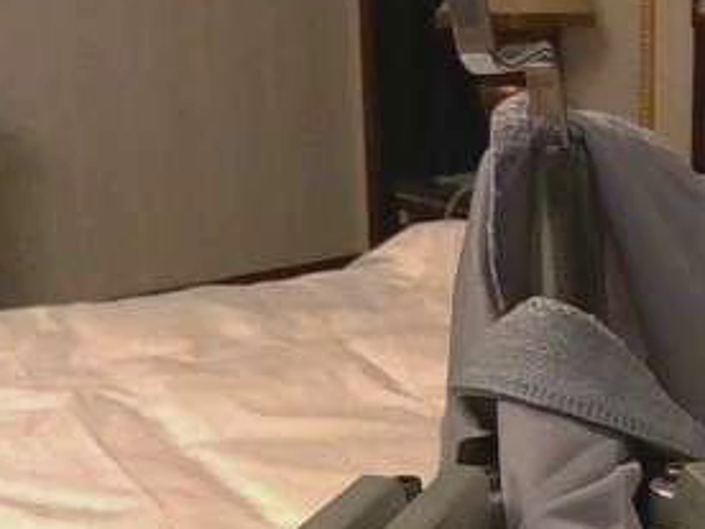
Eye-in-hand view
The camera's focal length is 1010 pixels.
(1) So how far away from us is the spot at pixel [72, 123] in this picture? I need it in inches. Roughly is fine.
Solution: 141 inches
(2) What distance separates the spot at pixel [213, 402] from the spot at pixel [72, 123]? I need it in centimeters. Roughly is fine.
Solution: 255 centimeters
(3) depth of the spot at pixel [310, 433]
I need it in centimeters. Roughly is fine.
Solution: 112 centimeters
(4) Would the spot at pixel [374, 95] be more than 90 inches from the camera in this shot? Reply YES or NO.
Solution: YES
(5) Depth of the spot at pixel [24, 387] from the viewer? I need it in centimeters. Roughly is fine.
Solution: 130 centimeters
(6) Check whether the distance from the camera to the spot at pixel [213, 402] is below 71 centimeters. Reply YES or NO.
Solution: NO
